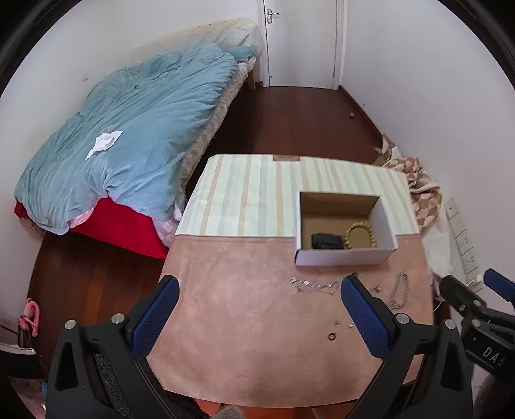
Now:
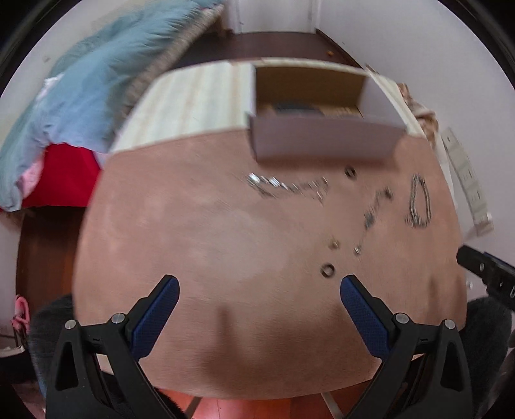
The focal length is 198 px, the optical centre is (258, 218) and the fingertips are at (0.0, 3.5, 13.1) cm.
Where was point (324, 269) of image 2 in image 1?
[329, 336]
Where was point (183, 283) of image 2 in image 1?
[242, 340]
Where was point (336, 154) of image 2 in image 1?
[348, 263]
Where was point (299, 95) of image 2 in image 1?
[328, 210]
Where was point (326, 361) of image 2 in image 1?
[325, 386]
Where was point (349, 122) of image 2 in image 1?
[357, 253]
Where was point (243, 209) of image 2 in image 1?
[283, 298]
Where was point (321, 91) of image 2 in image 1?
[344, 208]
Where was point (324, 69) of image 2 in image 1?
[349, 194]
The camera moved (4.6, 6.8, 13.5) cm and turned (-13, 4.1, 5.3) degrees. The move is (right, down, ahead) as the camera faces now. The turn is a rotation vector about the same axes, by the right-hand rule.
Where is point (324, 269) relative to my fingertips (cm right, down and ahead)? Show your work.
Same point in image 1: (329, 336)
Lens distortion: too large to triangulate
Depth ≈ 18.0 cm
Right of the camera ≈ 6.4 cm
Down from the camera ≈ 4.9 cm
From the fingertips = (right, down, depth) − fingertips = (6.4, 4.9, 18.0) − (0.0, 3.5, 13.1) = (6.4, 1.4, 4.9) cm
Would closing now pinch that exact spot? no
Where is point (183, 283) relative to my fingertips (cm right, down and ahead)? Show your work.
Same point in image 1: (242, 340)
Lens distortion: too large to triangulate
Depth ≈ 18.0 cm
Right of the camera ≈ -7.5 cm
Down from the camera ≈ 6.4 cm
From the fingertips = (right, down, depth) − fingertips = (-7.5, 6.4, 18.0) − (0.0, 3.5, 13.1) = (-7.5, 2.9, 4.9) cm
Would closing now pinch that exact spot? no
